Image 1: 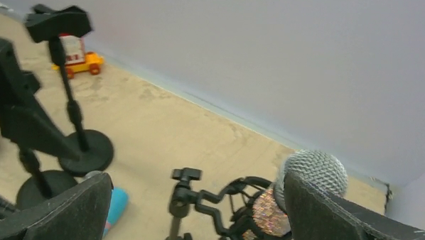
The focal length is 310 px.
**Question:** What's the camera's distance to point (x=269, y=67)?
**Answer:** 65.1 cm

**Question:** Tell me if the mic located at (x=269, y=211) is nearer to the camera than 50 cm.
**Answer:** yes

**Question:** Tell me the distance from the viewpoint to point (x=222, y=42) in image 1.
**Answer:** 65.9 cm

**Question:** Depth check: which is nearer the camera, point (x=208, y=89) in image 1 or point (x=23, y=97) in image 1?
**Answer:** point (x=23, y=97) in image 1

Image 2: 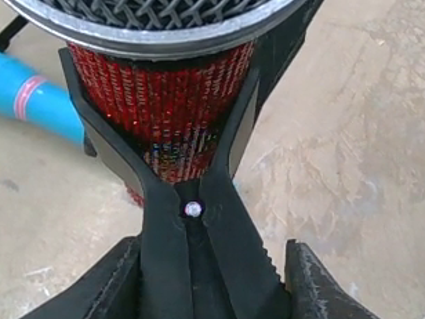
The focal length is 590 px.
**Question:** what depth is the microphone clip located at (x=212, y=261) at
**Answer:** 12.9 cm

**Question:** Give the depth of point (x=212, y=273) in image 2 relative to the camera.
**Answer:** 12.8 cm

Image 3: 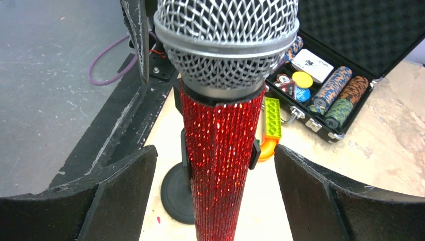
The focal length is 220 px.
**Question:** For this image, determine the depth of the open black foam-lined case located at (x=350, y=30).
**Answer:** 52.1 cm

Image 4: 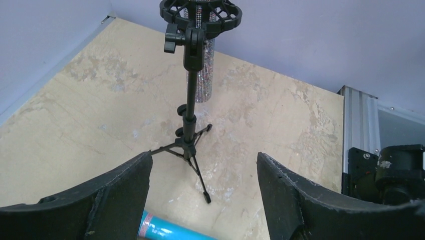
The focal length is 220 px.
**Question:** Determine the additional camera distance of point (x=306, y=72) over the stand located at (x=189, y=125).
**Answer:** 30.2 cm

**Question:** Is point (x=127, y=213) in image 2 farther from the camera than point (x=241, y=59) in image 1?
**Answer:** no

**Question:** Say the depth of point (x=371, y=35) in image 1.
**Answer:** 53.1 cm

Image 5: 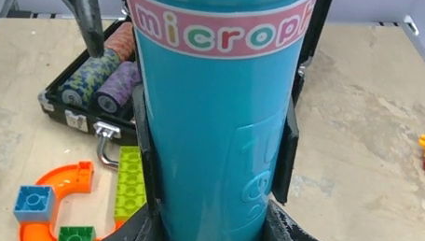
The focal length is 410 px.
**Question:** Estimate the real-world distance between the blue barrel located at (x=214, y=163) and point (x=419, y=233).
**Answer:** 44.5 cm

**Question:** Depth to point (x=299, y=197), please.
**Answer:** 47.2 cm

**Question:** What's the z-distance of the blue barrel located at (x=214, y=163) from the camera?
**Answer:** 9.2 cm

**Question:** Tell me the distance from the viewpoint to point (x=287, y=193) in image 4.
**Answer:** 8.9 cm

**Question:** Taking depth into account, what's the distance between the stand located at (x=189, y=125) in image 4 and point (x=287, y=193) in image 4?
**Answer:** 23.5 cm

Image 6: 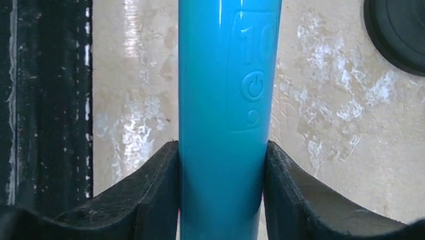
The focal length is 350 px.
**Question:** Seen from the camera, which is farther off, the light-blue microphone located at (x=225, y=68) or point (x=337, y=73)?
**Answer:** point (x=337, y=73)

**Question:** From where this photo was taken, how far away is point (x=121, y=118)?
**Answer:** 29.7 cm

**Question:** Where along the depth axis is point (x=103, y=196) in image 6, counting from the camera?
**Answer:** 9.0 cm

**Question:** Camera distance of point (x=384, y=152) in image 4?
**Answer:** 38.0 cm

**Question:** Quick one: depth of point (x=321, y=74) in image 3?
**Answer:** 53.4 cm

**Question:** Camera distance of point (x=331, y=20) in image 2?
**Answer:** 53.5 cm

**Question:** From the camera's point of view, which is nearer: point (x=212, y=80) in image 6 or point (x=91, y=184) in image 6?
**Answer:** point (x=212, y=80) in image 6

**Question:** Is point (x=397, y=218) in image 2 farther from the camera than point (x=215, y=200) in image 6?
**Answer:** yes

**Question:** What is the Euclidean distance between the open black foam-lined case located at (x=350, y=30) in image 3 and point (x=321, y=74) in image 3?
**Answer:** 12.3 cm

